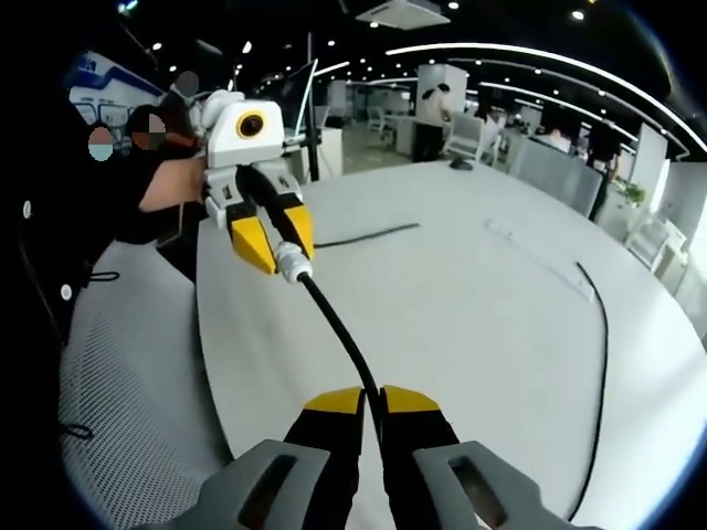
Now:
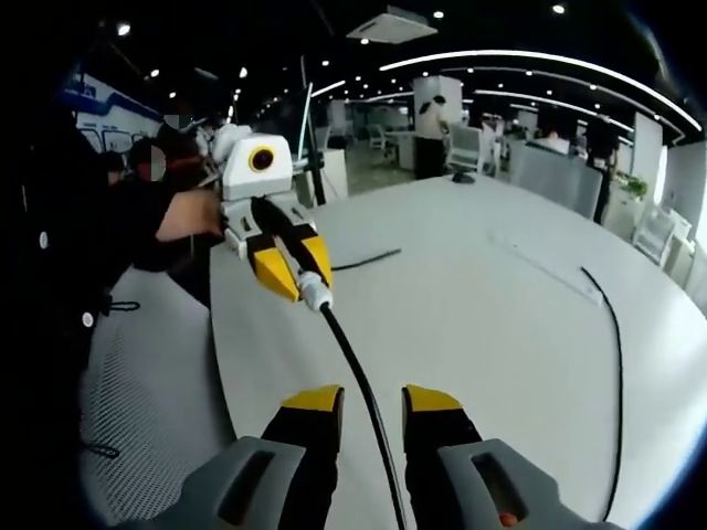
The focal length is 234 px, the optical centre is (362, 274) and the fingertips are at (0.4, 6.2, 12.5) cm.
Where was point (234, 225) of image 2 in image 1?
[216, 193]
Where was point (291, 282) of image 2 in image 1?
[267, 252]
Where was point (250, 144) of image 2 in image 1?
[239, 108]
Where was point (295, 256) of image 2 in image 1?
[277, 227]
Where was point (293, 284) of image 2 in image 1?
[269, 254]
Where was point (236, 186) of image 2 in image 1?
[222, 152]
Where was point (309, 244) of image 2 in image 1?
[292, 214]
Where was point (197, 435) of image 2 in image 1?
[181, 419]
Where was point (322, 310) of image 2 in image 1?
[302, 281]
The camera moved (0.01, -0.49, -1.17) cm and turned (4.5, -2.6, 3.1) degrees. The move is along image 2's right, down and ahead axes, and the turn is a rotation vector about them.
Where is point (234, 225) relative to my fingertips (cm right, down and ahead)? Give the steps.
Match in image 1: (216, 193)
Lens distortion: too large to triangulate
Depth ≈ 19.2 cm
Right of the camera ≈ -12.0 cm
Down from the camera ≈ -4.5 cm
Offset = (right, down, depth) − fingertips = (-12.0, -4.5, 19.2) − (0.4, 6.2, 12.5) = (-12.4, -10.7, 6.7) cm
Between the fingers? no
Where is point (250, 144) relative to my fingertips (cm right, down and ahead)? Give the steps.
Match in image 1: (239, 108)
Lens distortion: too large to triangulate
Depth ≈ 18.2 cm
Right of the camera ≈ -10.9 cm
Down from the camera ≈ -12.6 cm
Offset = (right, down, depth) − fingertips = (-10.9, -12.6, 18.2) − (0.4, 6.2, 12.5) = (-11.3, -18.8, 5.7) cm
Between the fingers? no
